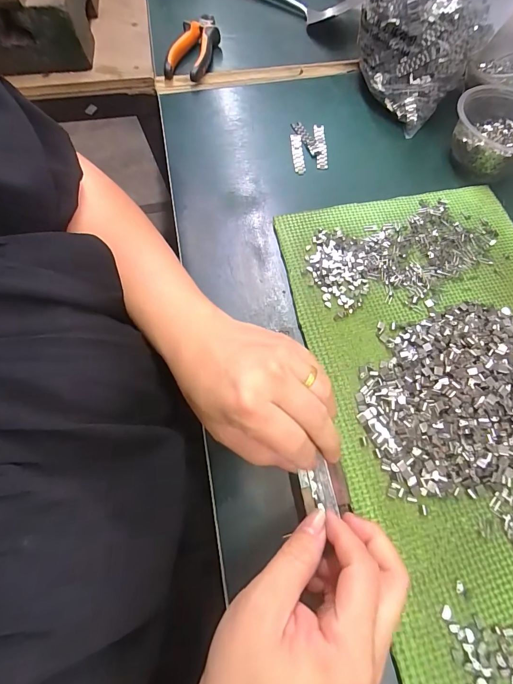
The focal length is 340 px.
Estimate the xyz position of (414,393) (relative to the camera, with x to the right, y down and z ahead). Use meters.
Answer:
(0.126, 0.036, 0.264)

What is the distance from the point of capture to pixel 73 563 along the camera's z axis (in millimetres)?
157

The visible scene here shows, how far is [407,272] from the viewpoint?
30.7 centimetres

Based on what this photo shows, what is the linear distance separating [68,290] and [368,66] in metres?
0.447

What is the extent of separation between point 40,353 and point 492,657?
31.2 centimetres

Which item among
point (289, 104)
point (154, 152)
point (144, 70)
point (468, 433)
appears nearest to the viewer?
point (468, 433)

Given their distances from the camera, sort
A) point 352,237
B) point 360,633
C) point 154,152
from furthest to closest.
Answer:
point 154,152 → point 352,237 → point 360,633

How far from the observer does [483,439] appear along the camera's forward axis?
24.9 cm

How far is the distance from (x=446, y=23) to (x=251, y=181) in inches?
11.06

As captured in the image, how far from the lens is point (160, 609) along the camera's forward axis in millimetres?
198

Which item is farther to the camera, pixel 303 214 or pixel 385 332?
pixel 303 214

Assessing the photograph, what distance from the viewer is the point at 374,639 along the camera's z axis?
187mm

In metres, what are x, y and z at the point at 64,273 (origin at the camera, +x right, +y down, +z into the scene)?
(-0.113, -0.046, 0.217)

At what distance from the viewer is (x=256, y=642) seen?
0.185 meters

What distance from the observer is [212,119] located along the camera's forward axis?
0.406 meters

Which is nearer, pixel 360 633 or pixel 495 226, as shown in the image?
pixel 360 633

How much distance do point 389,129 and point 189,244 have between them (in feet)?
0.993

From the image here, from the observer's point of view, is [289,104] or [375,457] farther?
[289,104]

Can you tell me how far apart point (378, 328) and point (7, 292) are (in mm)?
255

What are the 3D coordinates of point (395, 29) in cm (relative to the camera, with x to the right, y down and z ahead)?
(16.2, -37.0, 32.5)

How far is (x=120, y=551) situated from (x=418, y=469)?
0.628ft

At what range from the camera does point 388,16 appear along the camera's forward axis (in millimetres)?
323

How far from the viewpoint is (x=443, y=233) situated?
0.321 meters
